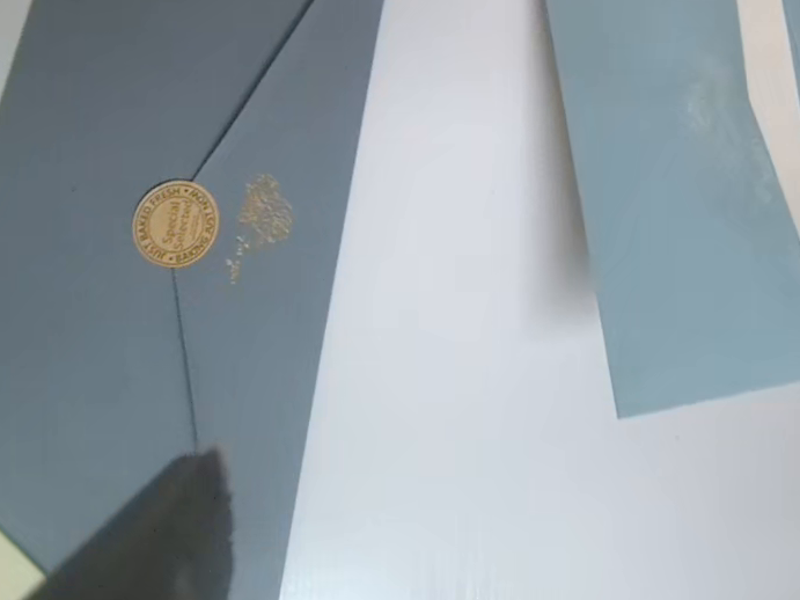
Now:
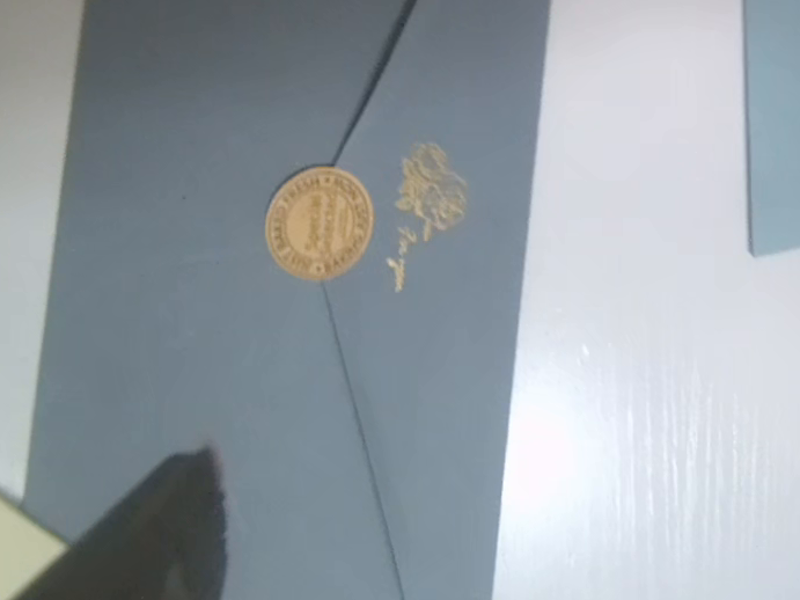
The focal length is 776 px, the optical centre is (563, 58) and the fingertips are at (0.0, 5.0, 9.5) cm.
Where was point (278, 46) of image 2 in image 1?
[159, 89]
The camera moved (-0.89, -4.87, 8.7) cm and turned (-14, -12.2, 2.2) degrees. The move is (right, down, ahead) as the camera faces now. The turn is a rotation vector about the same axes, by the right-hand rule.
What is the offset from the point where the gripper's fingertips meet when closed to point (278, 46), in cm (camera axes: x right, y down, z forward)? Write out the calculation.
Match in image 1: (159, 89)
Lens distortion: small
Corrected for the turn = (159, 89) rotated by (14, 12.2, -2.2) degrees = (344, -87)
Disparity in y = -87 - 46 = -133 px
Pixels from centre = -87 - 58 = -145 px
Depth = (focal length * move down - pixels from centre * move ahead) / disparity = (776 * (-4.87) - (-145) * 8.7) / (-133) = (-3779.12 - (-1261.5)) / (-133) = -2517.62 / (-133) = 18.9 cm
Right of the camera = (x - centre x) * depth / focal length = (278 - 563) * 18.9 / 776 = -6.9 cm
Down from the camera = (y - centre y) * depth / focal length = (46 - 58) * 18.9 / 776 = -0.3 cm
From the fingertips = (right, down, depth) - fingertips = (-6.9, -0.3, 18.9) - (0.0, 5.0, 9.5) = (-6.9, -5.3, 9.4) cm
Would the fingertips close on that exact spot? no
